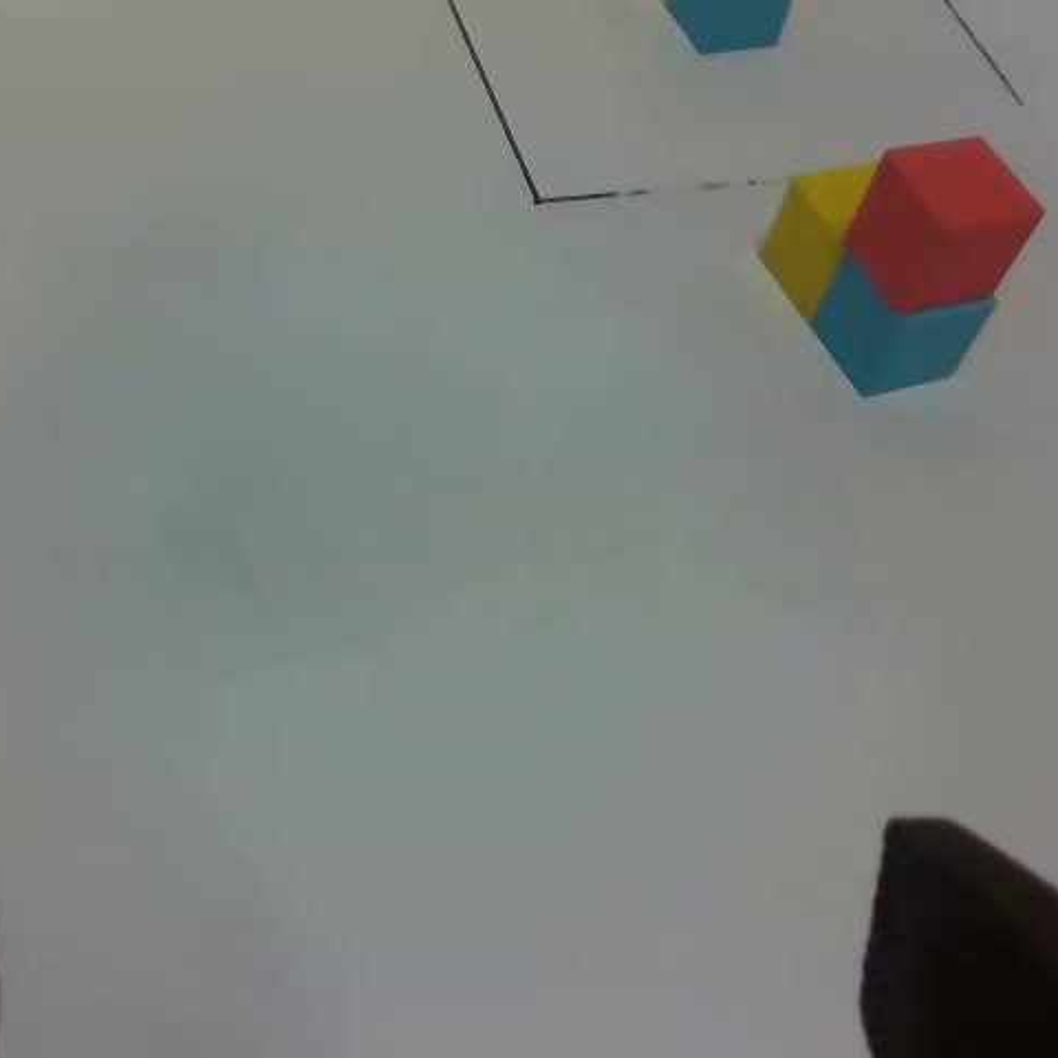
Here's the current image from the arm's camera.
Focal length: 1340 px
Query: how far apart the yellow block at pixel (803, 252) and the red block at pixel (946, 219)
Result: About 6.5 centimeters, straight-line.
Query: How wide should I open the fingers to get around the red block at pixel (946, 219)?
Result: It measures about 5.3 centimeters.
